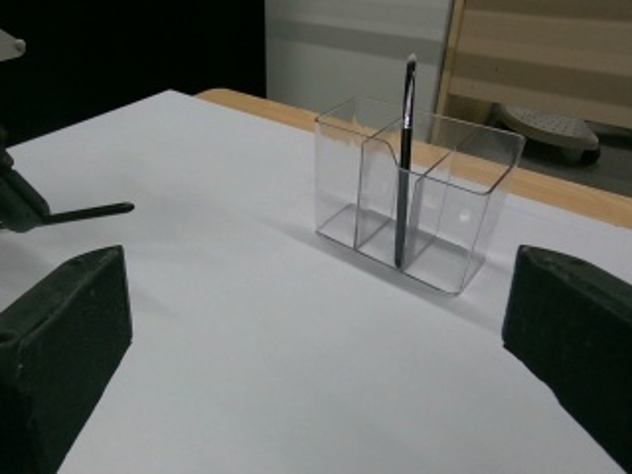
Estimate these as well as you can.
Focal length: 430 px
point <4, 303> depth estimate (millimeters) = 297
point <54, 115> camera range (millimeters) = 1185
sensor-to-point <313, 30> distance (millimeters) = 1622
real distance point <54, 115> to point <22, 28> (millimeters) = 239
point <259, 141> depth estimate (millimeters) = 516
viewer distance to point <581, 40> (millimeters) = 1214
